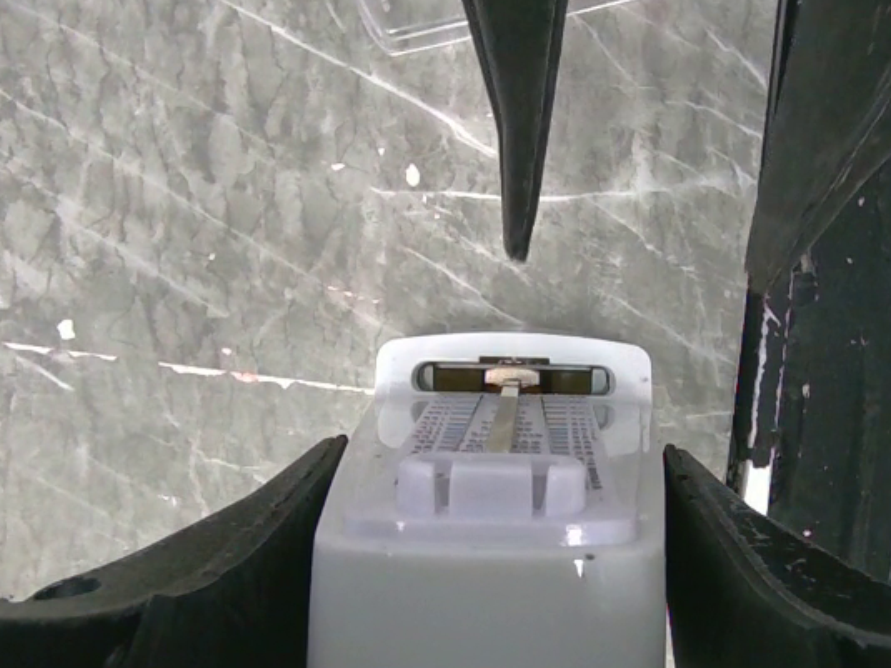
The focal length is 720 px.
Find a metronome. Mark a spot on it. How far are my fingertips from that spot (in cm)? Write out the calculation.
Where the fingertips would meet: pixel (514, 462), depth ≈ 14.9 cm
Metronome: pixel (500, 558), depth ≈ 7.6 cm
Forward = object depth - fingertip depth = 7.6 - 14.9 = -7.3 cm
Right of the fingertips ≈ 0.1 cm
Down from the fingertips ≈ 0.2 cm
Straight-line distance = sqrt(forward^2 + right^2 + down^2) = sqrt((-7.3)^2 + 0.1^2 + 0.2^2) = 7.3 cm
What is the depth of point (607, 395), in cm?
20.8
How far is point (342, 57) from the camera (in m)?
0.278
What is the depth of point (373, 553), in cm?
7.6
